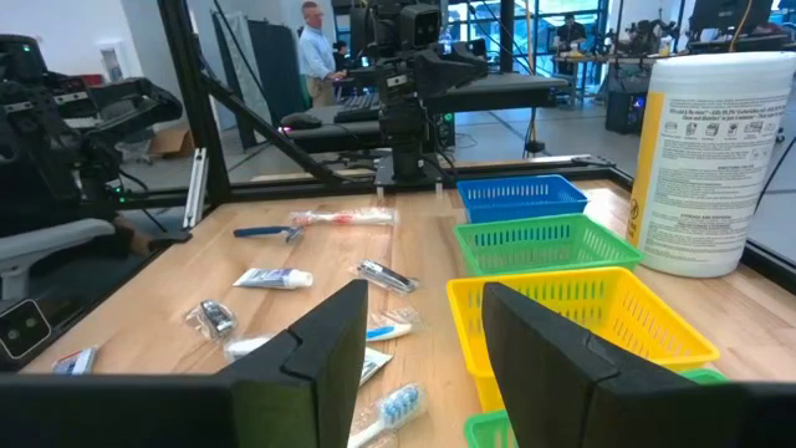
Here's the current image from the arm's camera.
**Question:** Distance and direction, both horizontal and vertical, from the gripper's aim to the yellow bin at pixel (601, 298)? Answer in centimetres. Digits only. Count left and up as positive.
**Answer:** (-16.5, -12.1)

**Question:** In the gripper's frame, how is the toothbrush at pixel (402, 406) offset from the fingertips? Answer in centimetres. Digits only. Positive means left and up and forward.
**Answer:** (0.5, -15.7, 11.8)

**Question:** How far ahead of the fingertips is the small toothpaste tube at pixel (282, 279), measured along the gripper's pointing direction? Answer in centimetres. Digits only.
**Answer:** 30.4

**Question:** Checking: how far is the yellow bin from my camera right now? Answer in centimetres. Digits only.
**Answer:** 33.9

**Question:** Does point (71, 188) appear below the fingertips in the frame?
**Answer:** no

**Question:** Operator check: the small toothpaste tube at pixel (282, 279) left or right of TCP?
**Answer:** left

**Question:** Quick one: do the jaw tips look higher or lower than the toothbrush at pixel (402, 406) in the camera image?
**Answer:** higher

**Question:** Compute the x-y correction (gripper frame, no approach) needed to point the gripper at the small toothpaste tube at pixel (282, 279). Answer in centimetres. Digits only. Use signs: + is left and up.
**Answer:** (13.6, -15.8)

